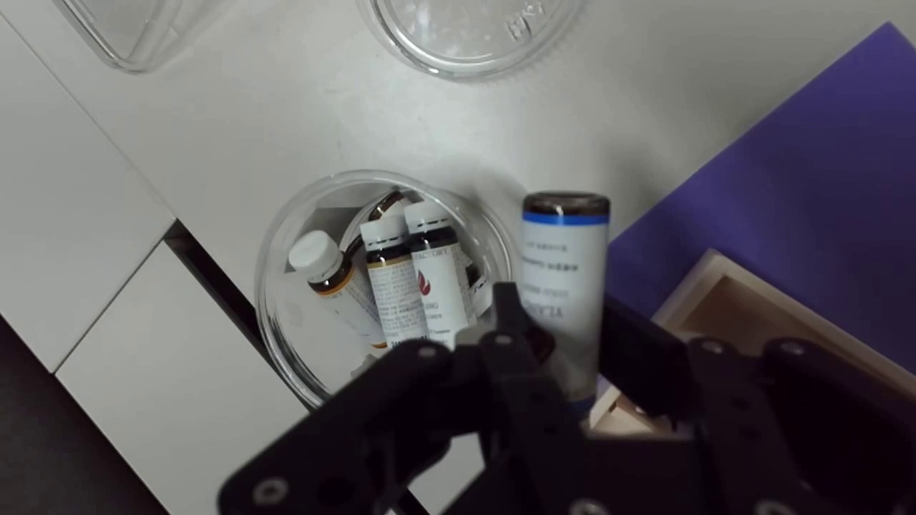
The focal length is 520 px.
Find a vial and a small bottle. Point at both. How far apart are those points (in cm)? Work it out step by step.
Vial: pixel (564, 215), depth ≈ 13.6 cm
Small bottle: pixel (389, 263), depth ≈ 25.1 cm
Difference in the image plane ≈ 6.2 cm
Depth difference = 25.1 − 13.6 = 11.5 cm
Straight-line distance = √(difference in the image plane² + depth difference²) = √(6.2² + 11.5²) = 13.1 cm
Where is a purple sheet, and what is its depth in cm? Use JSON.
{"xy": [799, 201], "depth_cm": 24.1}
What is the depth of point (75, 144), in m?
0.35
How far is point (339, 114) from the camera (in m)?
0.30
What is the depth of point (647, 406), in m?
0.13
